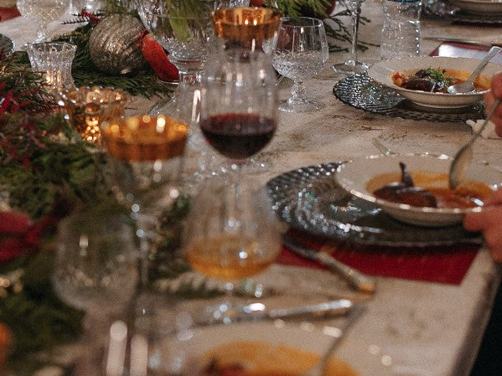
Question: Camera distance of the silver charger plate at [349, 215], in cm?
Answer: 231.8 cm

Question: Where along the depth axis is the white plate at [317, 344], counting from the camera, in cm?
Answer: 193.1 cm

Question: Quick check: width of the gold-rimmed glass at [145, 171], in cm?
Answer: 7.9 cm

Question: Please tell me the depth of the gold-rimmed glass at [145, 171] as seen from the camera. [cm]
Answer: 216.4 cm

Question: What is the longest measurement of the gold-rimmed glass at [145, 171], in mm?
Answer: 187 mm

